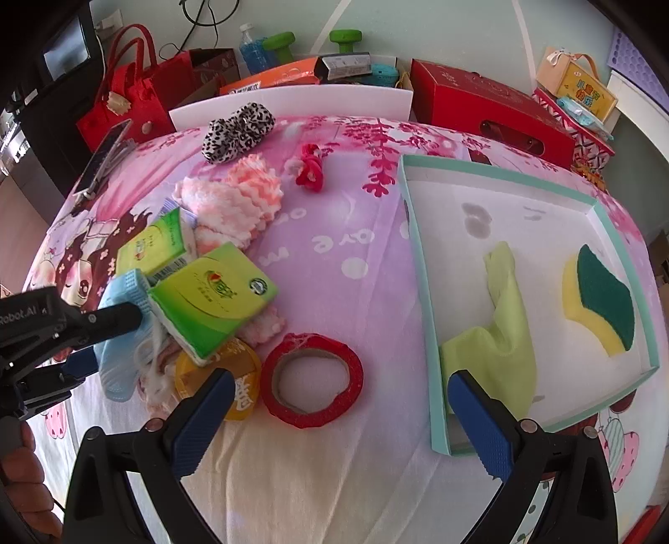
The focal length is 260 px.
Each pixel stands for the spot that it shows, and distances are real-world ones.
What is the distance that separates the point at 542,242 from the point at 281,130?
331 mm

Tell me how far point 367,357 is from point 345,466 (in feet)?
0.227

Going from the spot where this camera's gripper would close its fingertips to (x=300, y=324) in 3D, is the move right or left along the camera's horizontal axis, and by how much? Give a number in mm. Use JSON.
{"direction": "left", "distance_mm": 26}

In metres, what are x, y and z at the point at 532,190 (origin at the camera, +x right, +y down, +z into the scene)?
(0.220, -0.119, 0.213)

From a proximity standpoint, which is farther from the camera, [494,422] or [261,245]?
[261,245]

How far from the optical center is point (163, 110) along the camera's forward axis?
0.951 ft

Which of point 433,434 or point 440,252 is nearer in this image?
point 433,434

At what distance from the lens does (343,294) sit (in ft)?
0.575

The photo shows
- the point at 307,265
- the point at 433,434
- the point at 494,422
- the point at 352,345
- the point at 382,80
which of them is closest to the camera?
the point at 494,422

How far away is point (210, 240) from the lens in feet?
0.522

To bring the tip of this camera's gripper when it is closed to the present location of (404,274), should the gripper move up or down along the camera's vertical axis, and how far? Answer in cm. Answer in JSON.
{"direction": "up", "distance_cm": 5.2}

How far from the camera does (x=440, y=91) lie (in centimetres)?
29.6

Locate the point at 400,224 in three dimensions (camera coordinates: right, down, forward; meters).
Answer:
(0.051, -0.059, 0.205)

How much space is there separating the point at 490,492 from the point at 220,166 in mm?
390

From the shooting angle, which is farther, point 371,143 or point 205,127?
point 205,127

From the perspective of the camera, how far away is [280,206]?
0.202 meters

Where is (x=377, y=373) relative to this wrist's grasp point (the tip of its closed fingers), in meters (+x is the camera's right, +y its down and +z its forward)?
(0.023, 0.011, 0.022)

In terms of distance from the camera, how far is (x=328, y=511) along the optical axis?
0.112 metres

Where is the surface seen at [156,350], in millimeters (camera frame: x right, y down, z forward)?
(-104, 31, 118)

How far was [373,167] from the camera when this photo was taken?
0.237 meters

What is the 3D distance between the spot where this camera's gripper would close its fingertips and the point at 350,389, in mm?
16

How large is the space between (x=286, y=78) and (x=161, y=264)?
1.114ft

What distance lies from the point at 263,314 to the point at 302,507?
0.125 meters

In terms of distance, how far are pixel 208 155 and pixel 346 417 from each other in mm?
279

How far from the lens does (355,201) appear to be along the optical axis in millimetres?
216

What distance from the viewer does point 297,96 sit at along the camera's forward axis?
11.55 inches

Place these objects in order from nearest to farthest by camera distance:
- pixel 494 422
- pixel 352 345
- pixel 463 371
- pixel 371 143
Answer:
1. pixel 494 422
2. pixel 463 371
3. pixel 352 345
4. pixel 371 143
